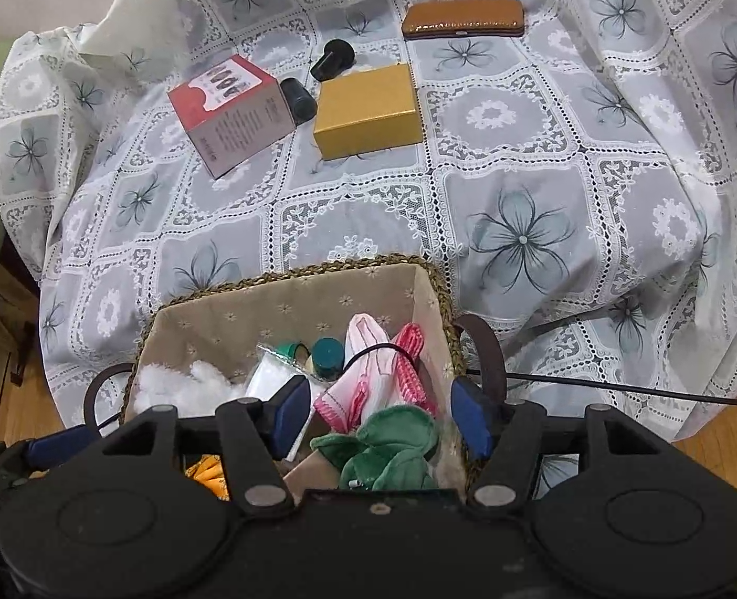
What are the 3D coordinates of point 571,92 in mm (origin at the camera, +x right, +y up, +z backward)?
(177, 181, -276)

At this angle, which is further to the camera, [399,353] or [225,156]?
[225,156]

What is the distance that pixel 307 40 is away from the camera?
473mm

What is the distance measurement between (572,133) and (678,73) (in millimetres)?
128

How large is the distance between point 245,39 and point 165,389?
508 mm

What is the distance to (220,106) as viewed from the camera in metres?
0.308

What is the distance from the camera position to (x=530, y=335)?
277mm

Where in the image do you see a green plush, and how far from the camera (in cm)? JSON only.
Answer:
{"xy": [394, 447], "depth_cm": 21.1}

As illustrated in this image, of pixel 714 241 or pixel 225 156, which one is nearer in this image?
pixel 714 241

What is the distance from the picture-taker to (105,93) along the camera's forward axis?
482 mm

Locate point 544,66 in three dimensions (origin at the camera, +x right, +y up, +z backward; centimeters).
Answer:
(16.9, 22.6, -30.5)

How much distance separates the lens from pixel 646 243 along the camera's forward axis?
8.53 inches

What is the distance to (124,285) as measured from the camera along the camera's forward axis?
0.317 meters

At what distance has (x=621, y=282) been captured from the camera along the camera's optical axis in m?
0.235

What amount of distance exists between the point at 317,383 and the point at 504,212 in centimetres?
17.1

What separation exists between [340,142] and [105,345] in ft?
0.942

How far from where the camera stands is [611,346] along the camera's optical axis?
0.259 m

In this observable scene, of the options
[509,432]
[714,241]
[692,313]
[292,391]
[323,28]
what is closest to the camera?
[509,432]
